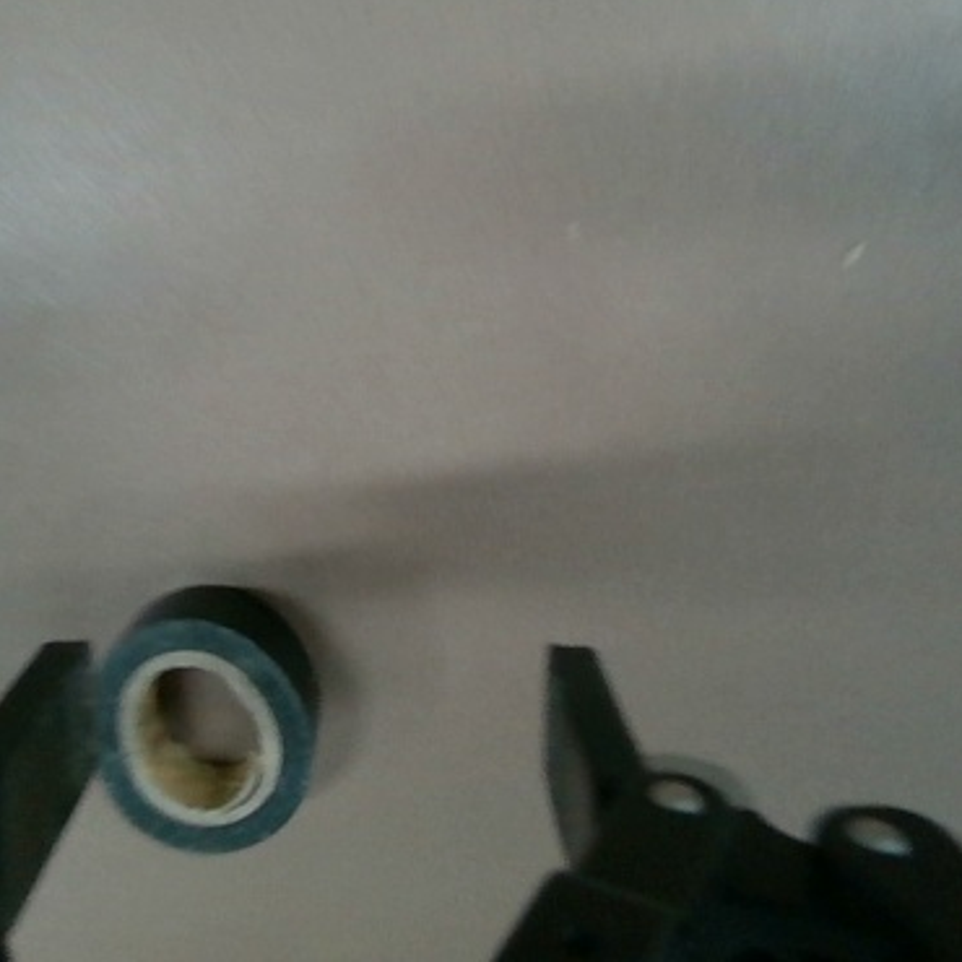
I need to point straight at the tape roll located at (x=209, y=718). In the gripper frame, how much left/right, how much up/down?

left 2.9 centimetres / down 2.8 centimetres

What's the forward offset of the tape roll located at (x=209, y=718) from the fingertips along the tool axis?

approximately 6.4 centimetres

